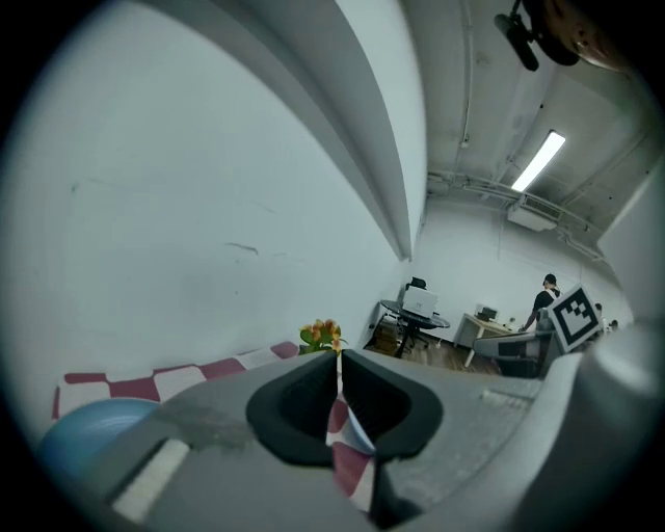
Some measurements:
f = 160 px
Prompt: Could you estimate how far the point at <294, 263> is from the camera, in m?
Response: 0.437 m

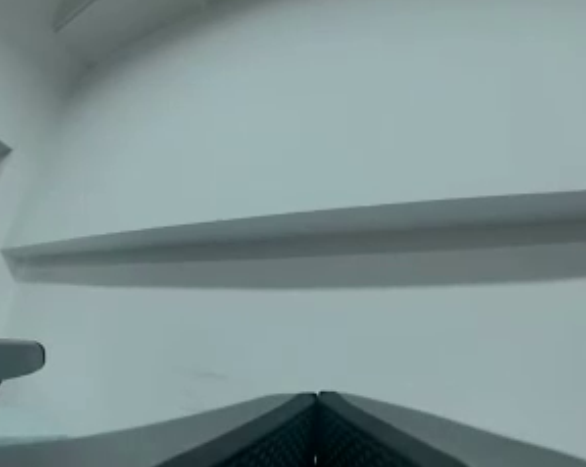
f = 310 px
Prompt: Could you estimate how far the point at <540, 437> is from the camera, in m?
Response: 0.456 m

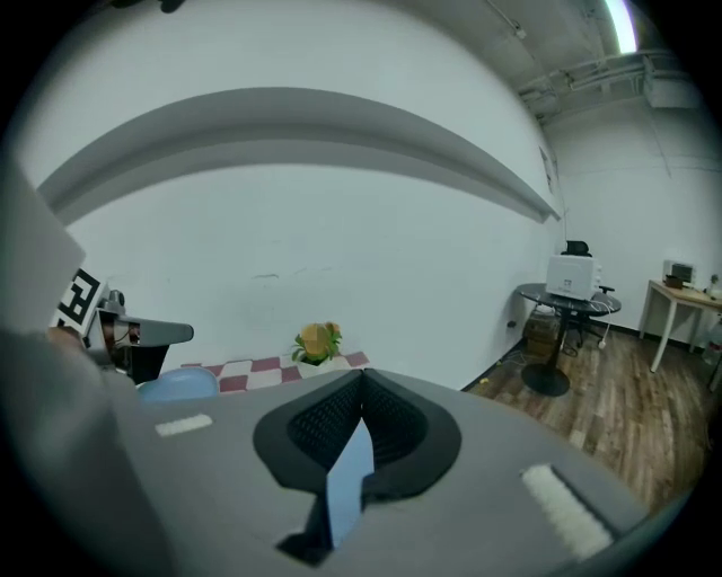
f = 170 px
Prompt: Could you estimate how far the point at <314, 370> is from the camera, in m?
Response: 0.330 m

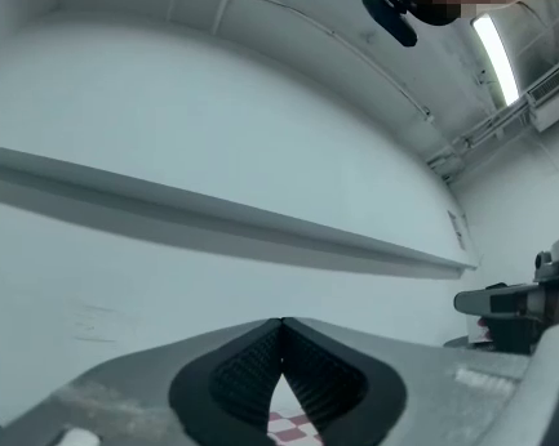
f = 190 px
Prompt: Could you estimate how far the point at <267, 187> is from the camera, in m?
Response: 0.766 m

